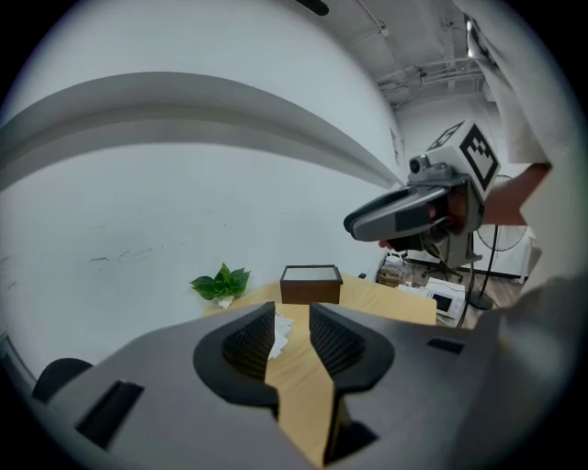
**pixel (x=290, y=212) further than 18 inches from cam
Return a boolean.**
true

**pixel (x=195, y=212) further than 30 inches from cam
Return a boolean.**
false

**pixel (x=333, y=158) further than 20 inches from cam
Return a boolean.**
true

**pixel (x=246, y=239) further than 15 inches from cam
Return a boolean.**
true

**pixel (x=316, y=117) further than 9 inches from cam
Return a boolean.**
true

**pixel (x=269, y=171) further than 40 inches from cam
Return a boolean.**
false

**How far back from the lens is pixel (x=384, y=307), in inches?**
15.9 inches

